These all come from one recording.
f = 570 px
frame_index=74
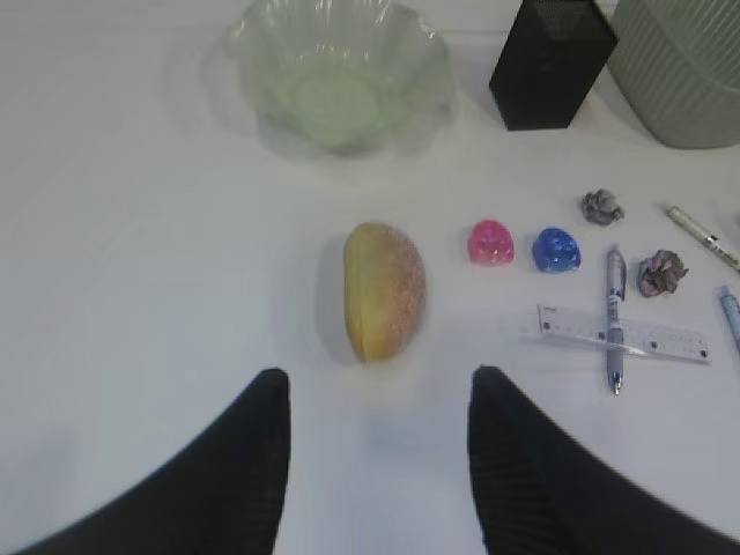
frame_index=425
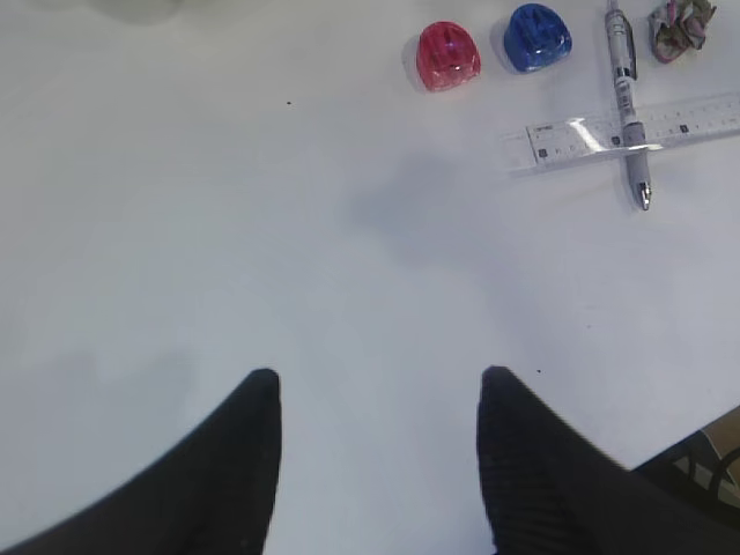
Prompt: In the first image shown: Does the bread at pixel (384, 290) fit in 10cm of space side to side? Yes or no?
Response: yes

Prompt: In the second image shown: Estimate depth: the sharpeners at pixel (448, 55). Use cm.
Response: The depth is 36.0cm.

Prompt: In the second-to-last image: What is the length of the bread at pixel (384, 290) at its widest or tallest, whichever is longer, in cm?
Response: Approximately 10.7cm.

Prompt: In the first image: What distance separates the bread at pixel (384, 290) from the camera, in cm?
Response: Estimated at 40.0cm.

